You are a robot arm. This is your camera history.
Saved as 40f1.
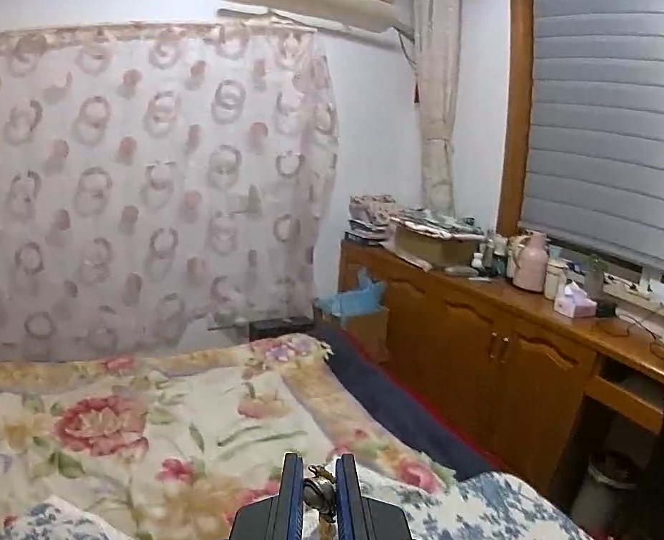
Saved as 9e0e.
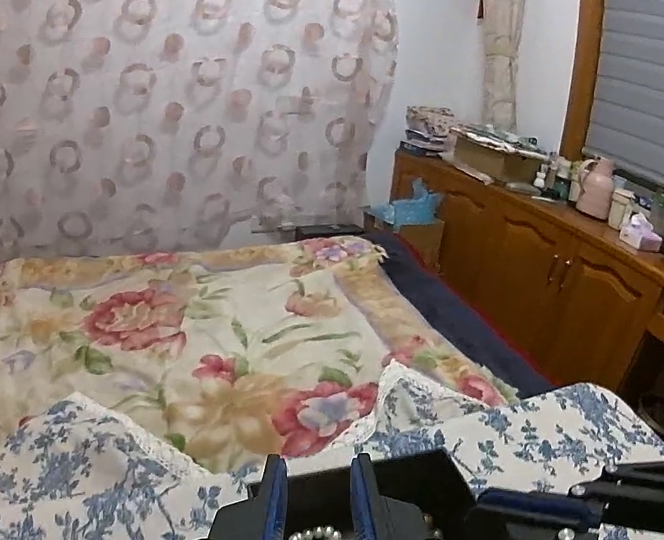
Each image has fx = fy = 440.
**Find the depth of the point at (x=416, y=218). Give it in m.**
1.94m

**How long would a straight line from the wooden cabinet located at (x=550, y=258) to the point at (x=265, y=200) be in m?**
1.30m

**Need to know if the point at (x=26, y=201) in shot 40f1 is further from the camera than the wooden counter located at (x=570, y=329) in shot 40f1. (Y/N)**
Y

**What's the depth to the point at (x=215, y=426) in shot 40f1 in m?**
1.03m

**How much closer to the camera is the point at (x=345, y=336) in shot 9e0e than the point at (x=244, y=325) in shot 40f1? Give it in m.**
1.26m

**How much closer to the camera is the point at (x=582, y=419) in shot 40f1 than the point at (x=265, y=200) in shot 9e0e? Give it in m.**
0.84m

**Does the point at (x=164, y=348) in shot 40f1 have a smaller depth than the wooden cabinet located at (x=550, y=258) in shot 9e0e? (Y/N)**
N

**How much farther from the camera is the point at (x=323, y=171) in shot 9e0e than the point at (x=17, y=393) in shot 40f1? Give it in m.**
1.13m

